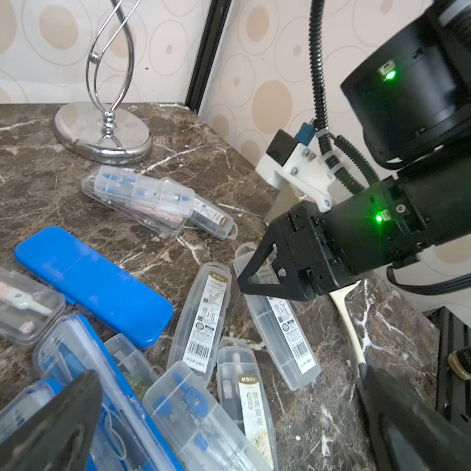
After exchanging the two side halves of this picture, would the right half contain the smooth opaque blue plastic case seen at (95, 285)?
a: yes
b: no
a: yes
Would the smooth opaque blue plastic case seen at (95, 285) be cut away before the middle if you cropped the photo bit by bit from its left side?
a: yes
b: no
a: yes
